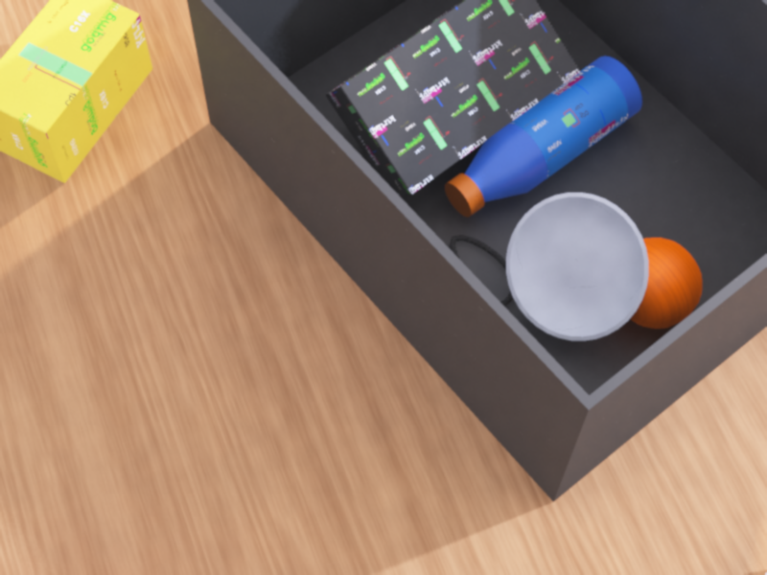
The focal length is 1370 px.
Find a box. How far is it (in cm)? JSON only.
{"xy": [452, 87], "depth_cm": 100.4}
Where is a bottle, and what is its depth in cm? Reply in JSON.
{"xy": [547, 135], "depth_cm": 101.2}
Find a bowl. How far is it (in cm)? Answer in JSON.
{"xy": [577, 266], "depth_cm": 97.1}
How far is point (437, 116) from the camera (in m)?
1.000
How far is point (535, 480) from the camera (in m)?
0.944
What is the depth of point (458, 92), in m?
1.005
